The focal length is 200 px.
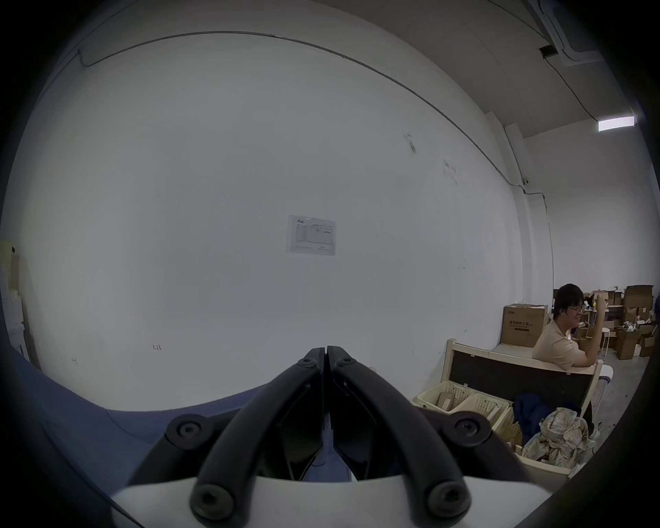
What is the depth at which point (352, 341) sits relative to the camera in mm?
894

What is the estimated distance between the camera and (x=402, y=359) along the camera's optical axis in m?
1.028

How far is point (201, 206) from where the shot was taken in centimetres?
65.9

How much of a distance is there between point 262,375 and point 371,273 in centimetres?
69.8

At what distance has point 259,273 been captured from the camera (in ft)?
2.450

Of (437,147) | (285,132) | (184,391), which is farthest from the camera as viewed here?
(437,147)

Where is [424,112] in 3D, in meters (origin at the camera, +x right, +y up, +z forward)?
(0.941, 1.517, 1.408)

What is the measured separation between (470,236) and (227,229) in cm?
183.9

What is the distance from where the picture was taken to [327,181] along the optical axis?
2.943 ft

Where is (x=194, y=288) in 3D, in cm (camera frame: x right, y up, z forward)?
(-52.5, -9.3, 63.5)

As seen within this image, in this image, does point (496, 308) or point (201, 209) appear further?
point (496, 308)

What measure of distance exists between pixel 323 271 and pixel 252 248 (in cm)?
32.3

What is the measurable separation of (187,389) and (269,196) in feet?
3.003

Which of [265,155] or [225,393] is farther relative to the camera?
[265,155]

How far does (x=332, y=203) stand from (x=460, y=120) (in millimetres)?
2572

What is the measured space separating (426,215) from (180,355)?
155.3 cm

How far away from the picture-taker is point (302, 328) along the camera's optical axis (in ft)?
2.632

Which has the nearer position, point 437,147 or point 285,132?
point 285,132

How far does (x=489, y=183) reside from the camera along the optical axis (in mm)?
1894

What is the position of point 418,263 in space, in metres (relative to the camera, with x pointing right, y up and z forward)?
(0.536, 0.008, 1.116)

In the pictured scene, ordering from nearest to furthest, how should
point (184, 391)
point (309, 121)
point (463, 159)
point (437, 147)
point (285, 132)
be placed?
point (184, 391)
point (285, 132)
point (309, 121)
point (437, 147)
point (463, 159)

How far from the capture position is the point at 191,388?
575mm

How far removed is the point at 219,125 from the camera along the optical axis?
0.680 metres
